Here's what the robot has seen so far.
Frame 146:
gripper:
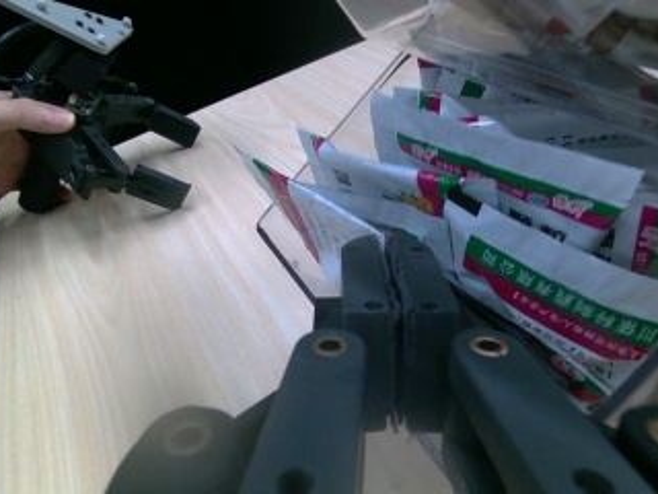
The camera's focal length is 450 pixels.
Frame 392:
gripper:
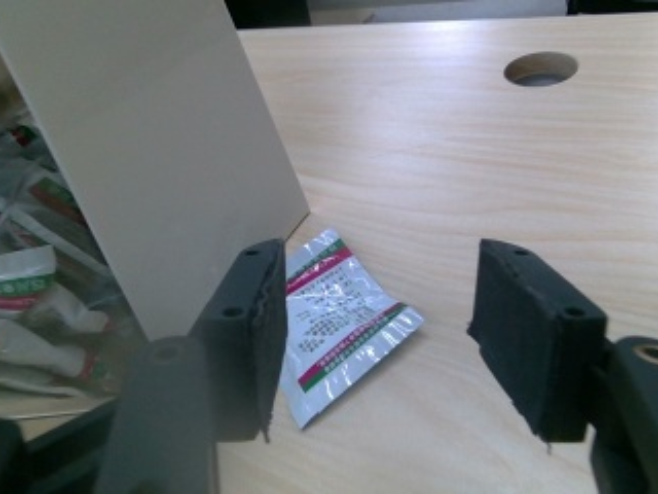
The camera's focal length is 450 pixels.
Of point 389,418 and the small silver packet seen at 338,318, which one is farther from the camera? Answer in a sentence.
Of the small silver packet seen at 338,318 and point 389,418, the more remote from the camera is the small silver packet seen at 338,318.
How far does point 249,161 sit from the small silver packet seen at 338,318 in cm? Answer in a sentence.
Point 249,161 lies at a distance from the small silver packet seen at 338,318 of about 9.0 centimetres.
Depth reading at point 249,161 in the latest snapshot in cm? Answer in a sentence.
The distance between the lens and point 249,161 in the latest snapshot is 22.7 centimetres.
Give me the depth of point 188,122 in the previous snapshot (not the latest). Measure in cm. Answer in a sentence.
The photo places point 188,122 in the previous snapshot (not the latest) at a depth of 40.5 centimetres.
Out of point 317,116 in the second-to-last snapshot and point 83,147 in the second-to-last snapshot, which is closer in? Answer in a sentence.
Weighing point 317,116 in the second-to-last snapshot against point 83,147 in the second-to-last snapshot for camera distance, the nearer is point 83,147 in the second-to-last snapshot.
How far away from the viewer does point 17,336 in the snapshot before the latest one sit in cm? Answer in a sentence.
The range from the camera to point 17,336 in the snapshot before the latest one is 27.6 centimetres.
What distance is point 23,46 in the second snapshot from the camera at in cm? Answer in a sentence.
Point 23,46 in the second snapshot lies at roughly 14.0 centimetres from the camera.
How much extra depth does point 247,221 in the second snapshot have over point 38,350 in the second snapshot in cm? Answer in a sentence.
Seen from the camera, point 247,221 in the second snapshot lies further off than point 38,350 in the second snapshot by about 5.7 centimetres.
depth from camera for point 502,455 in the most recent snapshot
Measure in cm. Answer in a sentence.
The distance between the camera and point 502,455 in the most recent snapshot comes out to 16.0 centimetres.
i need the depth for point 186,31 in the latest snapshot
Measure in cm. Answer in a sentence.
The z-distance from the camera to point 186,31 in the latest snapshot is 18.2 centimetres.
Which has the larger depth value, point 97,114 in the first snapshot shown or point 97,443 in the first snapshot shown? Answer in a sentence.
Checking point 97,114 in the first snapshot shown against point 97,443 in the first snapshot shown, the farther from the camera turns out to be point 97,114 in the first snapshot shown.
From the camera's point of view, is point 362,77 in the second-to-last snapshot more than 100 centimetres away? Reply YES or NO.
NO.
